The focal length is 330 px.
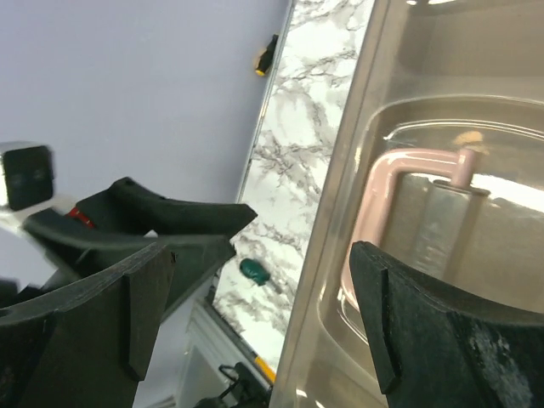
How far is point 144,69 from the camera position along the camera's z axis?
0.532 meters

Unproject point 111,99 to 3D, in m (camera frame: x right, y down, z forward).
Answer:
(-0.254, -0.167, 0.517)

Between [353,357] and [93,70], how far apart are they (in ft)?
1.686

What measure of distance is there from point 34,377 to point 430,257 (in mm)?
188

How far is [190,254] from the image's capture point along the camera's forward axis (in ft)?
0.662

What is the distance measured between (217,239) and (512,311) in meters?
0.156

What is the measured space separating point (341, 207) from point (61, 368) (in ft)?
0.661

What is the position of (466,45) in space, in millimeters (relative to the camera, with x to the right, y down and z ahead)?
(108, -91, 186)

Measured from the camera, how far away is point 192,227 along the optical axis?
27.2 cm

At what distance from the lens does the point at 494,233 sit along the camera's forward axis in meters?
0.170

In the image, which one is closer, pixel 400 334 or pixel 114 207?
pixel 400 334

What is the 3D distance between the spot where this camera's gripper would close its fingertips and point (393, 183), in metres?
0.110

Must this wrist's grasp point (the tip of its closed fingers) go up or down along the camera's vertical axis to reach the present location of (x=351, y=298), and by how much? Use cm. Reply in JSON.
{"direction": "down", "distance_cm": 4.4}

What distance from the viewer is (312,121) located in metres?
0.545

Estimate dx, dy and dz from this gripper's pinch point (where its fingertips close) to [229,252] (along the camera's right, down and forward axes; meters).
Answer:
(-0.021, 0.009, 0.054)

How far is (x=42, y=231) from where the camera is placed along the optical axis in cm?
19.2

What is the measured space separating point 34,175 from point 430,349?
260mm

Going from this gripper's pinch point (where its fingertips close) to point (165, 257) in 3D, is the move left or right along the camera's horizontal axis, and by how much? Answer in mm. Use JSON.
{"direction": "left", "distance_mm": 41}

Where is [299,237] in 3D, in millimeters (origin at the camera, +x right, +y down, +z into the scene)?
(42, 52, 553)

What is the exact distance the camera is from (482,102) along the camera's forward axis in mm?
178

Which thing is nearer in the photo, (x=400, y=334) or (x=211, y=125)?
(x=400, y=334)

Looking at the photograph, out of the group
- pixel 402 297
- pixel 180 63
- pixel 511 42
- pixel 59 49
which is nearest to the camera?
pixel 402 297

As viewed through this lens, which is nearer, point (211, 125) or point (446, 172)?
point (446, 172)

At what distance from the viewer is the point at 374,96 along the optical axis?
23.0 centimetres

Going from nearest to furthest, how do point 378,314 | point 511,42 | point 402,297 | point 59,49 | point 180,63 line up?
point 402,297 < point 378,314 < point 511,42 < point 59,49 < point 180,63

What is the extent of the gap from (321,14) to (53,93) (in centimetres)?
42.7

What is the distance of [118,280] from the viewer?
100mm
